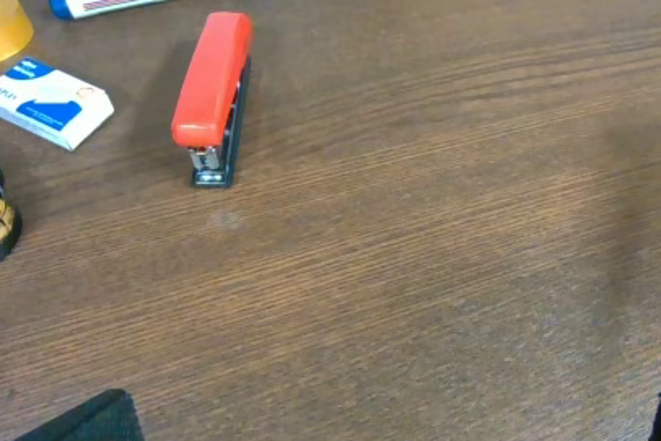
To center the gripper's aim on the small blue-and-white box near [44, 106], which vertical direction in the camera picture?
Nudge it up.
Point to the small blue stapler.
I can't answer that: there isn't a small blue stapler in the photo.
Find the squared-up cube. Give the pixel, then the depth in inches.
This photo doesn't show any squared-up cube.
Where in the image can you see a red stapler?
[212, 90]
